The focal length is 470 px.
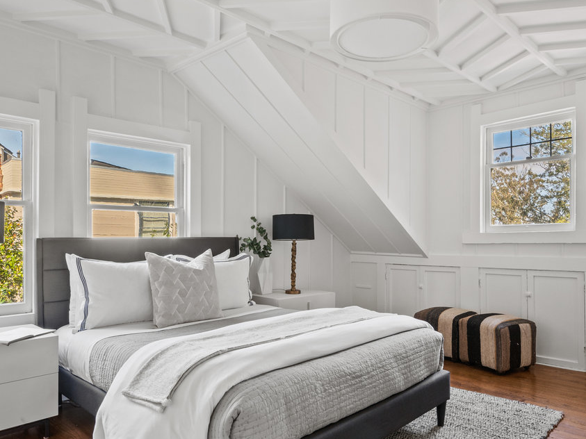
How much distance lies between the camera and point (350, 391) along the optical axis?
2.00 metres

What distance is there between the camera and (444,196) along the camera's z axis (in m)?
4.71

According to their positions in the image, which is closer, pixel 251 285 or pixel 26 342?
pixel 26 342

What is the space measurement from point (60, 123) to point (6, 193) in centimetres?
58

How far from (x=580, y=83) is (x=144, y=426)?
402 cm

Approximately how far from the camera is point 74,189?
339 centimetres

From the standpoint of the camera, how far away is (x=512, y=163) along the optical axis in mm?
4326

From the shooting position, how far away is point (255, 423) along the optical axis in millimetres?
1610

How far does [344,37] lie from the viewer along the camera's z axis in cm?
236

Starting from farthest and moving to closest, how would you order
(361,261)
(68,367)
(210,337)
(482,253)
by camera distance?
(361,261) → (482,253) → (68,367) → (210,337)

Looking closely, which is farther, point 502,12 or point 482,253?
point 482,253

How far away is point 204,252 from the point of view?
11.8ft

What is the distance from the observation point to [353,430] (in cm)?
197

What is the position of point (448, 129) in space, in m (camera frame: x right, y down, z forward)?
(1.57, -0.89, 4.72)

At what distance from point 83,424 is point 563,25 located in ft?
12.7

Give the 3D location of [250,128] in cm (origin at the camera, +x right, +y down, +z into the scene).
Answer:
(-36, -77, 416)

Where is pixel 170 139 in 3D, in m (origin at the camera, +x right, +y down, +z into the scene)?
(-0.97, -0.63, 3.89)

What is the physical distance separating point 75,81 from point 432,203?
336 cm

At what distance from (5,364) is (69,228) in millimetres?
1128

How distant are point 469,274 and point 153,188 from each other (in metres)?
2.97

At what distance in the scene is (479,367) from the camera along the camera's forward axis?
3857 mm

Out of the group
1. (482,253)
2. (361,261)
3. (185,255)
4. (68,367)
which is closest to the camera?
(68,367)

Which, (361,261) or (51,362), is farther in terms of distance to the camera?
(361,261)
